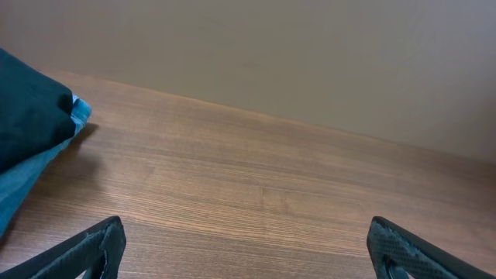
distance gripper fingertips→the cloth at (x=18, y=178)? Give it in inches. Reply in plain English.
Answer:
The cloth at (x=18, y=178) is 11.4 in away.
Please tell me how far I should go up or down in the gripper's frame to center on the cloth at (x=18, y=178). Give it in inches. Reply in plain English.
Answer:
Move 3.1 in down.
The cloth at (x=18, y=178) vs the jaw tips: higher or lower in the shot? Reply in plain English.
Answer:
The cloth at (x=18, y=178) is higher in the shot.
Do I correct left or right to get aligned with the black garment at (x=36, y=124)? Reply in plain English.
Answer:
left
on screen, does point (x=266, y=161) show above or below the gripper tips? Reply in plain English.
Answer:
Point (x=266, y=161) appears above the gripper tips in the image.
